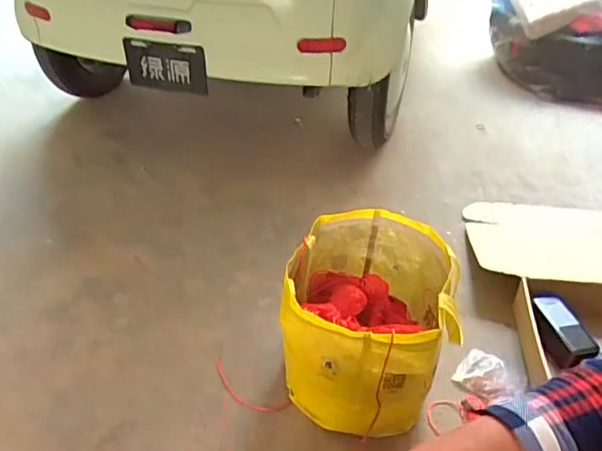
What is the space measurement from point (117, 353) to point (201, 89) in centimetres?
64.6

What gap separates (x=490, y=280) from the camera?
975 millimetres

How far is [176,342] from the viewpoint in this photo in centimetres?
93.7

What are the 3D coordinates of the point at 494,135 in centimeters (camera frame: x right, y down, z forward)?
(52.4, -24.4, 144.3)

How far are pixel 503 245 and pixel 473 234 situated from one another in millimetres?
71

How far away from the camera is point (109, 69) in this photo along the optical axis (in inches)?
57.79

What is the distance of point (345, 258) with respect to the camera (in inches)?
34.68

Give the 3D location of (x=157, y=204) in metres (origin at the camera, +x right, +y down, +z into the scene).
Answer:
(-0.328, -0.048, 1.220)

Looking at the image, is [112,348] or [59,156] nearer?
[112,348]

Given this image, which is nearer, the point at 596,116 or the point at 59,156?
the point at 59,156

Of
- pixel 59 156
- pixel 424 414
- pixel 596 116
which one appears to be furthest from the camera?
pixel 596 116

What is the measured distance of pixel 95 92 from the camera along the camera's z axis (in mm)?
1566

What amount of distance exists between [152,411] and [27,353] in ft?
0.86

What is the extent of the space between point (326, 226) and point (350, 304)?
0.405 ft

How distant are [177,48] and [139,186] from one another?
33.0 centimetres

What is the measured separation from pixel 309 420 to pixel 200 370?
20.4cm

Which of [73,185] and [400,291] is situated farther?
[73,185]

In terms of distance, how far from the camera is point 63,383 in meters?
0.87

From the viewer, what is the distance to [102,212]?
3.806 feet

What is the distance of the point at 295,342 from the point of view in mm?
743

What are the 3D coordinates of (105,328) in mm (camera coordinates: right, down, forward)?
(-347, 182, 946)

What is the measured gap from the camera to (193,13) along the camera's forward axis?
1165 mm

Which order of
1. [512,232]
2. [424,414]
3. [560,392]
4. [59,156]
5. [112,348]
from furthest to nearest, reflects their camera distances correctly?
[59,156] → [512,232] → [112,348] → [424,414] → [560,392]
